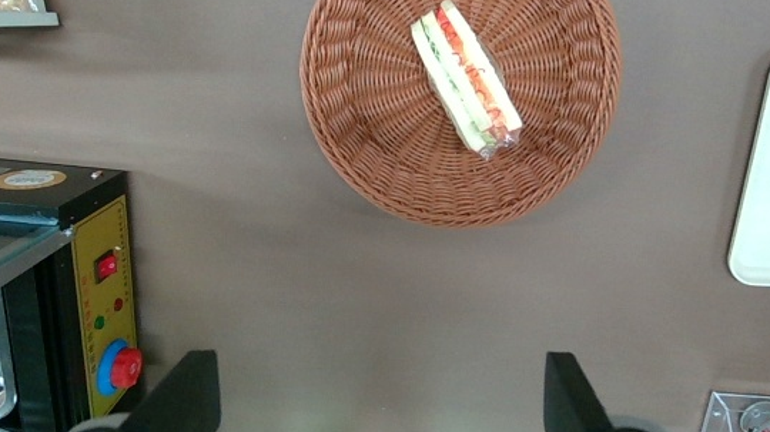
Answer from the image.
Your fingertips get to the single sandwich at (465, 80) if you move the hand 4.6 centimeters to the right, 8.7 centimeters up and 32.3 centimeters forward.
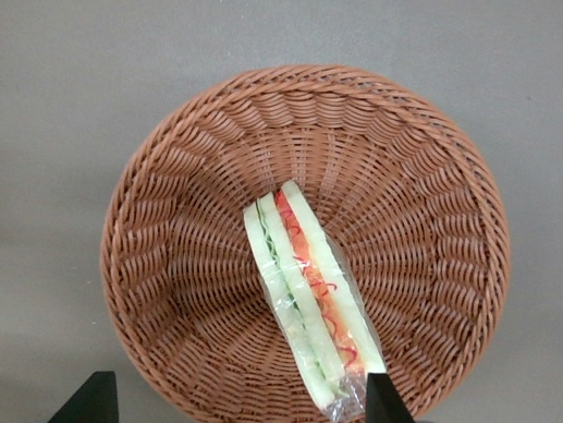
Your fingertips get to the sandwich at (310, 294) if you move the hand 3.5 centimeters to the right, 0.2 centimeters up and 10.6 centimeters forward.
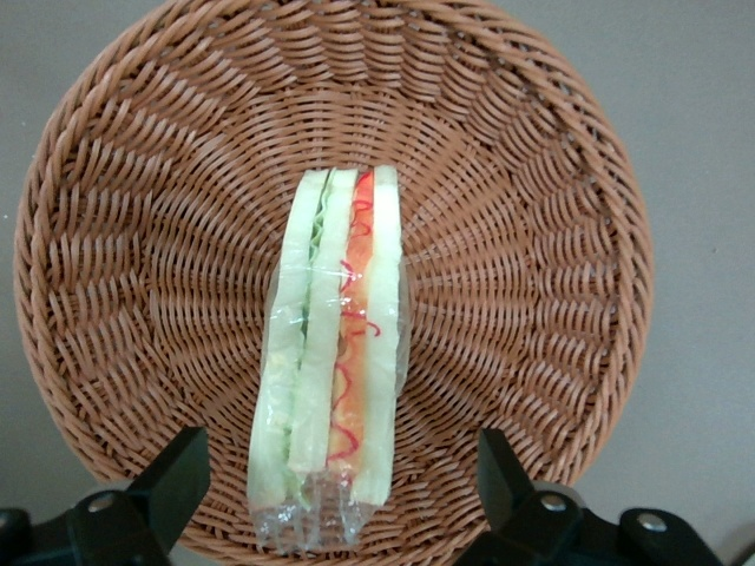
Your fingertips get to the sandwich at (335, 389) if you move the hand 0.4 centimeters to the left, 1.8 centimeters up and 0.1 centimeters back.
